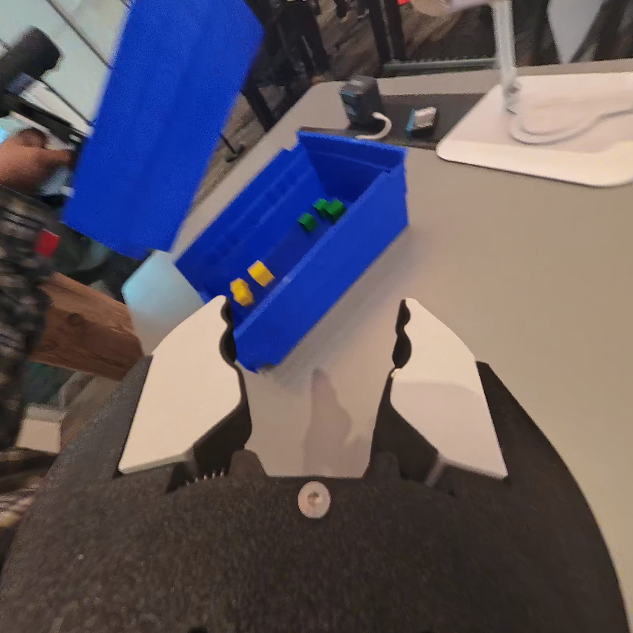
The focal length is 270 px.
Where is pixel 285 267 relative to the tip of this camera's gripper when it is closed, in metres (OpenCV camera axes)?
(-0.051, -0.071, 0.293)

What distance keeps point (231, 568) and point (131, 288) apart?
2.533 feet

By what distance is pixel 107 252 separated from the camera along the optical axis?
1.92m

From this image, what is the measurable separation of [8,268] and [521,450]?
1.812 feet

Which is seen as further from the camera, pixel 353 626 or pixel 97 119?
pixel 97 119

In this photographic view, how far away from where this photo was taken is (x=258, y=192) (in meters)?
0.42

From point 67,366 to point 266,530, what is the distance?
0.96 metres

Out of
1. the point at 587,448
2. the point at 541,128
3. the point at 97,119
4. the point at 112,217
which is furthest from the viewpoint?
the point at 541,128

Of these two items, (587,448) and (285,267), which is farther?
(285,267)

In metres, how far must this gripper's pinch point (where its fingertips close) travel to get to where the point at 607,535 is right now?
0.24

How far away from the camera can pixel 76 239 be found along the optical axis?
2.13m

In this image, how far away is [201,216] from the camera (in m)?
0.67

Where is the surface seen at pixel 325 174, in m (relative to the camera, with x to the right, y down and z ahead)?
(0.014, -0.232, 0.433)

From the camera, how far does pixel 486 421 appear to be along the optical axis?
0.07m

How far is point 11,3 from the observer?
288.8 centimetres

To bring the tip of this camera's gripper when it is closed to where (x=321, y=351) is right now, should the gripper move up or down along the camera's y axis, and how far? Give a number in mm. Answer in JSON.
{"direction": "down", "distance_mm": 53}

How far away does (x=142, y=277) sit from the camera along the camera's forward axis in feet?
2.17

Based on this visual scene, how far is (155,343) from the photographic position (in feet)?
1.66

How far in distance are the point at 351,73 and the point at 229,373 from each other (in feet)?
10.49

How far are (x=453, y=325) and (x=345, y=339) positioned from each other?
0.12 metres

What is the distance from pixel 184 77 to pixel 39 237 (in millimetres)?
323

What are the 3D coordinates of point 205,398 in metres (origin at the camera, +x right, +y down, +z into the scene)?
(-0.030, 0.023, 0.073)

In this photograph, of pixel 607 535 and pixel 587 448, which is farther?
pixel 587 448

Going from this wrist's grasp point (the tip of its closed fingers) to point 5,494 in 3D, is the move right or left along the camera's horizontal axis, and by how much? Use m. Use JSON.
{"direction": "left", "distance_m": 0.335}

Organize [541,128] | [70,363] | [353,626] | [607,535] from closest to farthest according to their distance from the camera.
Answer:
[353,626], [607,535], [541,128], [70,363]

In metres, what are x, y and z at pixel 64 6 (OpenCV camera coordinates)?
(-2.917, -3.589, 3.077)

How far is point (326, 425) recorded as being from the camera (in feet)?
0.95
